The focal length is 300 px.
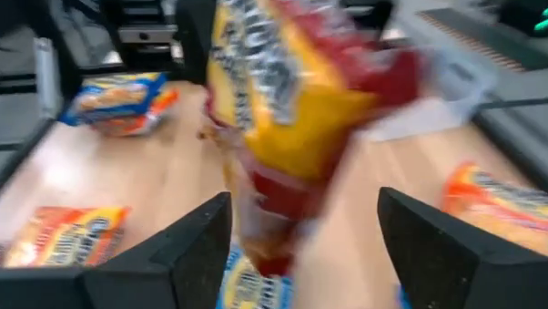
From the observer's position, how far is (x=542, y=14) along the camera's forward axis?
8.470ft

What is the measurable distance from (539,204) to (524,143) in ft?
0.46

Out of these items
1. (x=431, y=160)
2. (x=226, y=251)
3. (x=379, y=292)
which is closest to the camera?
(x=226, y=251)

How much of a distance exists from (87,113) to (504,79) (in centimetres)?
277.0

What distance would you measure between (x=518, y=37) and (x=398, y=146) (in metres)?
3.29

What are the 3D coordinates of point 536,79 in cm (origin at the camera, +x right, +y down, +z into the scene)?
(198.9, -56.5, 222.6)

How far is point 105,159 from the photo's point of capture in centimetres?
45.2

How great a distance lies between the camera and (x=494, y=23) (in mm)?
3021

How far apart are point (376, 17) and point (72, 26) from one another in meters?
0.61

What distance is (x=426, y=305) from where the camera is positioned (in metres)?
0.08

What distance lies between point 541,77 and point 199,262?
10.018 ft

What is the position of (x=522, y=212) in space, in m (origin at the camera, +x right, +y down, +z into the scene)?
(0.264, 0.062, 0.311)

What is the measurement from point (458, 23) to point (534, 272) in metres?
3.79

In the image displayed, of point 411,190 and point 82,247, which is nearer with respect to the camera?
point 82,247

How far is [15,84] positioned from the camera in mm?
606

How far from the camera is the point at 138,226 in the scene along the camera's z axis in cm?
35.8

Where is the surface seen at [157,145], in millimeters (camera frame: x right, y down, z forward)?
(-185, -14, 471)

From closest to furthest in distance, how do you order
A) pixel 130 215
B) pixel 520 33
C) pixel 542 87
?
pixel 130 215, pixel 542 87, pixel 520 33

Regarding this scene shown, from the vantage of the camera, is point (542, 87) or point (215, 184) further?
point (542, 87)

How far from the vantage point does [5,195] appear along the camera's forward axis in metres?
0.41

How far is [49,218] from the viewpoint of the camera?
0.32 m

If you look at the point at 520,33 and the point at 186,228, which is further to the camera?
the point at 520,33

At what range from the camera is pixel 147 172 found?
0.43m
